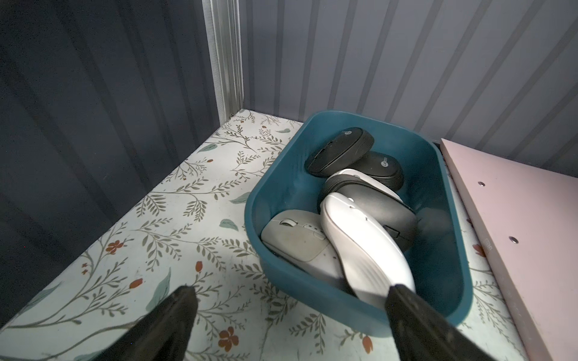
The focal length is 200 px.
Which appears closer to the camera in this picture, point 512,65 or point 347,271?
point 347,271

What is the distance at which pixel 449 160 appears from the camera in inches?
12.83

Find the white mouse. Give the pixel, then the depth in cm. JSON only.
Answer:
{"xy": [366, 244], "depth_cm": 14.3}

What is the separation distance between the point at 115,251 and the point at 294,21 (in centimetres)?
38.8

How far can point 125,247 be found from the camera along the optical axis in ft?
0.644

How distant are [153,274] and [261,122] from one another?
0.285m

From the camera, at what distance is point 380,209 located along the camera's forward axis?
0.194 metres

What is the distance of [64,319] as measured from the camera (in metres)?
0.153

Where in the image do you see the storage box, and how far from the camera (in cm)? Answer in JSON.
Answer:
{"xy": [438, 193], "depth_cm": 20.4}

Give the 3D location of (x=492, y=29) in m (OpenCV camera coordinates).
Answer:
(0.282, -0.196, 0.279)

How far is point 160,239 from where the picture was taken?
0.674 feet

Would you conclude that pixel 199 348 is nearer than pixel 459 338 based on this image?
No

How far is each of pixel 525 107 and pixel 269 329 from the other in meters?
0.476

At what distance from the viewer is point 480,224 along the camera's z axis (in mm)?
236

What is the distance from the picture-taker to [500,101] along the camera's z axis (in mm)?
325

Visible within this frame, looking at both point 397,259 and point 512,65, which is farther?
point 512,65

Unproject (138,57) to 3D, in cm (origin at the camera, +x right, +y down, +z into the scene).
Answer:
(-17.9, -13.8, 24.2)

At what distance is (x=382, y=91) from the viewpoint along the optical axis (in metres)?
0.364

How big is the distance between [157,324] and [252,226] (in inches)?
3.20
